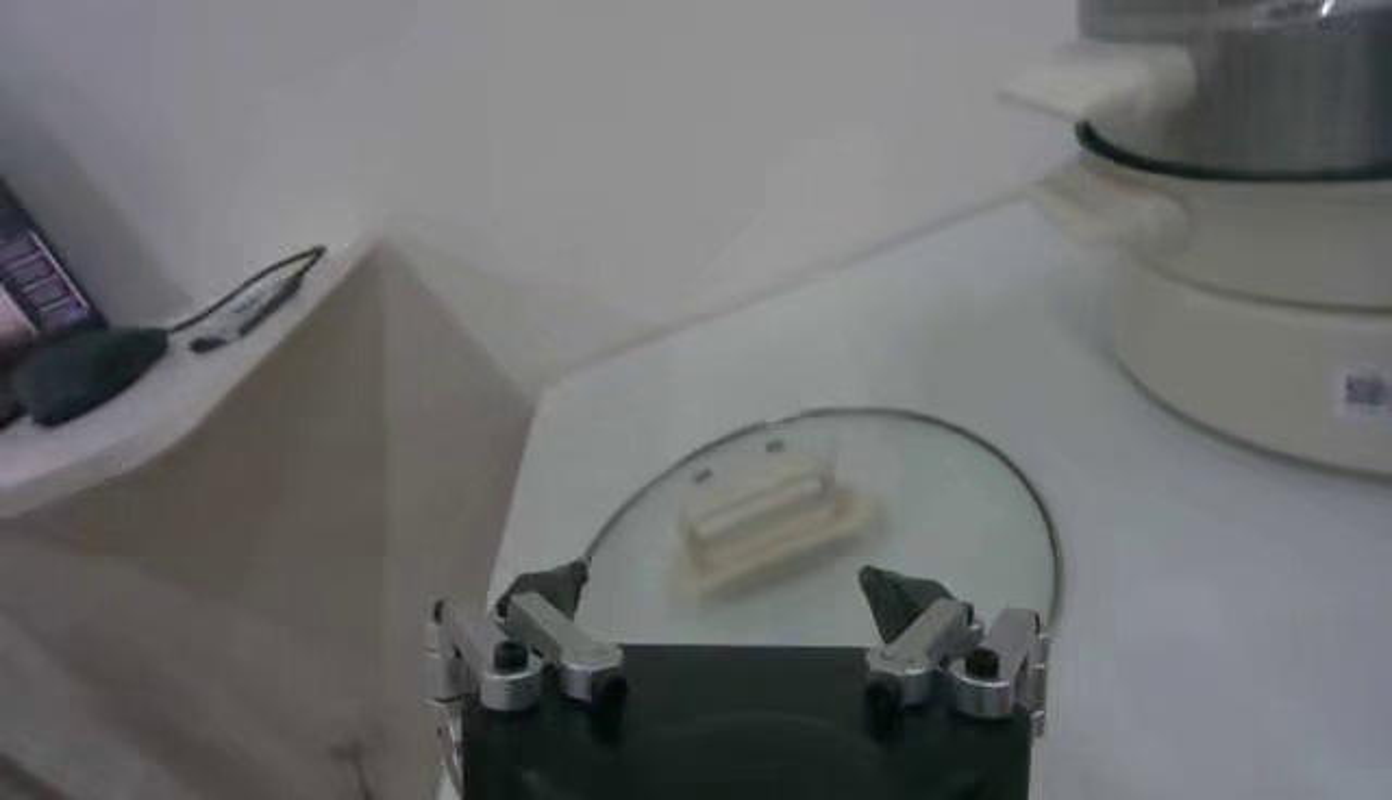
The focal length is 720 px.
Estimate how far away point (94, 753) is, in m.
0.851
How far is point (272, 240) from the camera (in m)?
0.650
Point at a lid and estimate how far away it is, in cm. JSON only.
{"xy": [834, 490], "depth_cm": 37.5}
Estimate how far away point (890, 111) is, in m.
0.624
